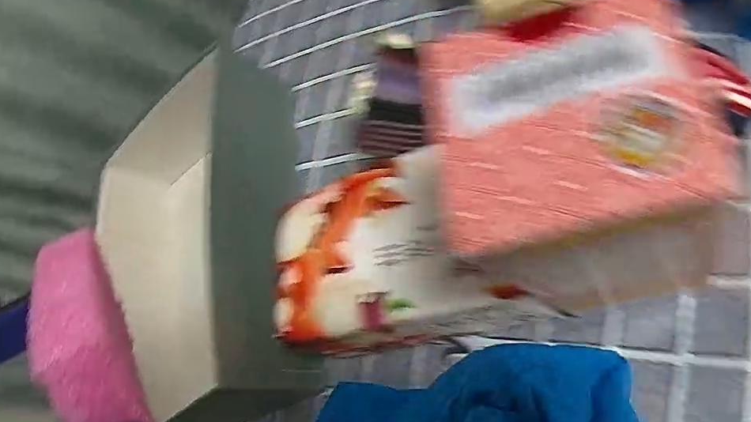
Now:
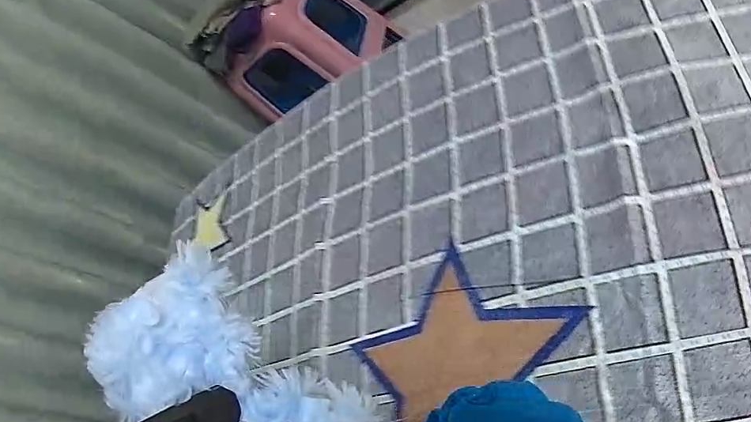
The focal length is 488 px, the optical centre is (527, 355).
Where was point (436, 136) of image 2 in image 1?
out of view
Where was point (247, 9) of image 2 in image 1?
out of view
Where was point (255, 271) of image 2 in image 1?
out of view
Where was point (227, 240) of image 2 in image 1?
out of view
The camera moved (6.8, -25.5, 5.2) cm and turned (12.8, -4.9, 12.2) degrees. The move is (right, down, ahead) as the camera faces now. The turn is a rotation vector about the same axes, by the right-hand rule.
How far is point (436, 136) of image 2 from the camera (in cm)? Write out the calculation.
In image 1: out of view, so can't triangulate
Depth by eye ≈ 31.1 cm
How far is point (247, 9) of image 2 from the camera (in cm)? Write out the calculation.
In image 1: out of view, so can't triangulate
Depth by eye ≈ 75.8 cm
